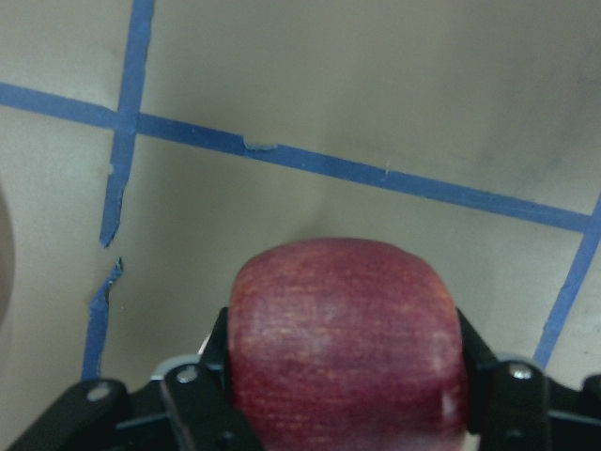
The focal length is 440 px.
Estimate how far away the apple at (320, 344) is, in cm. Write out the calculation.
Real size ≈ 6.2 cm
Edge pixels: (228, 344), (461, 344)
Size in pixels = 461 - 228 = 233 px
Depth = focal length * real size / size in pixels = 440 * 6.2 / 233 = 11.7 cm
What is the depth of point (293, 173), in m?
0.214
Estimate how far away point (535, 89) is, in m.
0.211
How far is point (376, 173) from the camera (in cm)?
21.6
